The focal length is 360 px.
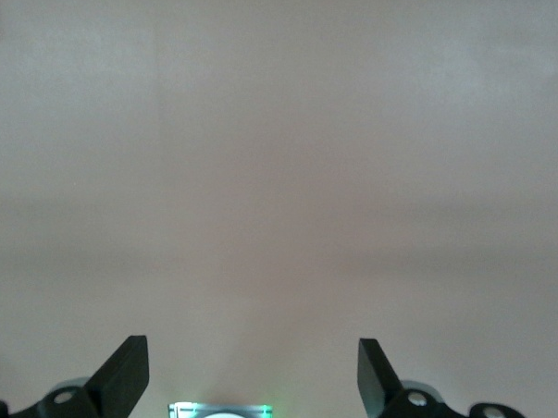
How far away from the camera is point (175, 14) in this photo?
1.630ft

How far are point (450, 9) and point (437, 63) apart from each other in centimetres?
7.0

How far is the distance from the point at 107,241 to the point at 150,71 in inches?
10.93

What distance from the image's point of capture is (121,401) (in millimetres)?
123

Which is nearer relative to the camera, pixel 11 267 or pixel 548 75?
pixel 548 75

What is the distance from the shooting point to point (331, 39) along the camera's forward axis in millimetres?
504

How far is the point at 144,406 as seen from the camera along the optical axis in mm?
669

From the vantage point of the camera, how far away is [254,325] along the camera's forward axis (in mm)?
623

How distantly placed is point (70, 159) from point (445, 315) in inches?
26.28

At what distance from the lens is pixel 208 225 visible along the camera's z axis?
0.58m

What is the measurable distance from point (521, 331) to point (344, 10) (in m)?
0.61

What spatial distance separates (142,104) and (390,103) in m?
0.36

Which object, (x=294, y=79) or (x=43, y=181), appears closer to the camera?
(x=294, y=79)

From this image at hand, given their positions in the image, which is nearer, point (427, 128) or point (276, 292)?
point (427, 128)

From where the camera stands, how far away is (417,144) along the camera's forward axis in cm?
54.1

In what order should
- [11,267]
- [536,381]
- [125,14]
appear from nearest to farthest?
[125,14]
[11,267]
[536,381]

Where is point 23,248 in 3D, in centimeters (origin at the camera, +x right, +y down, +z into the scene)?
(-42.3, 6.5, 58.8)

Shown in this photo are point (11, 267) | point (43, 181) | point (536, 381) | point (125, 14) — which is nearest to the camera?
point (125, 14)

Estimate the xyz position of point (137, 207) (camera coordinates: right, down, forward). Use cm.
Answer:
(-22.5, -0.2, 56.9)

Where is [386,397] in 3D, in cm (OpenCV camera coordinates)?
(3.4, 6.0, 11.1)

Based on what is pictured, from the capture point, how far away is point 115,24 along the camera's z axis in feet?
1.64

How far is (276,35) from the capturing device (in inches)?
19.79

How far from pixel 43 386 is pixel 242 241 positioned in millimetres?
478
